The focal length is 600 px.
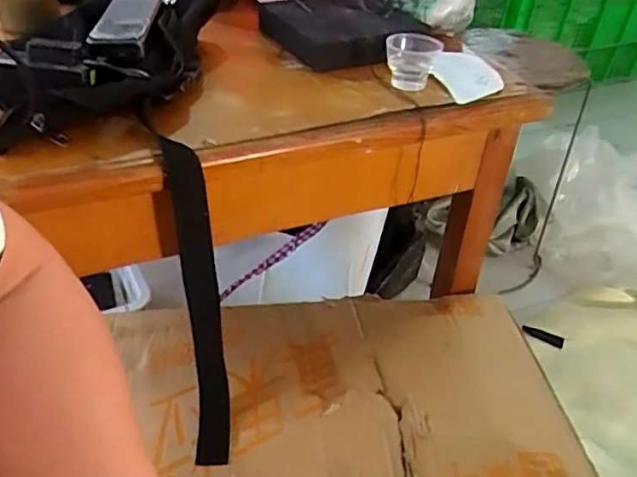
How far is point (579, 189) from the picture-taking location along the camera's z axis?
1.299 m

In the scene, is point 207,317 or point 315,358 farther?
point 315,358

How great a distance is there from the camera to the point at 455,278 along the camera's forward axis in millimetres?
767

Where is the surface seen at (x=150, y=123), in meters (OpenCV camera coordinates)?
(-0.140, -0.097, 0.500)

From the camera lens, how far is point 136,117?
497 millimetres

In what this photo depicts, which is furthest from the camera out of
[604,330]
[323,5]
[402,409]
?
[604,330]

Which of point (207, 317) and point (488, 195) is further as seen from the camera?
point (488, 195)

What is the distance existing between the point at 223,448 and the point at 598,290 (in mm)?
900

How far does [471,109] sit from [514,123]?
68 mm

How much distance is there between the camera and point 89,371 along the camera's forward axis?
0.306m

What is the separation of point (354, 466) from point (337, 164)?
0.956 ft

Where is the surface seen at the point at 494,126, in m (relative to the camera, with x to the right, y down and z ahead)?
(0.179, -0.115, 0.614)

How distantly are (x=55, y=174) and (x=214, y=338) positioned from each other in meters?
0.210

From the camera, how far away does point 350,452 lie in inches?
23.22

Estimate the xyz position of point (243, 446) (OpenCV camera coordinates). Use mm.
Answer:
(-73, 202, 584)

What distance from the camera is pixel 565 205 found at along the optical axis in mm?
1225

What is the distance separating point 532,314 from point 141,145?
88.7 centimetres

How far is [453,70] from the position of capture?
62.5cm

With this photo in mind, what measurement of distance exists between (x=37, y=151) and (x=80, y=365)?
0.244 meters

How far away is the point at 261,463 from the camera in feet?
1.887

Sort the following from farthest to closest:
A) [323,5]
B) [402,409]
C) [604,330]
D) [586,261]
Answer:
[586,261] → [604,330] → [323,5] → [402,409]

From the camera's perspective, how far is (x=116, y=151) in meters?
0.479

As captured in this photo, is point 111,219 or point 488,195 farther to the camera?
point 488,195
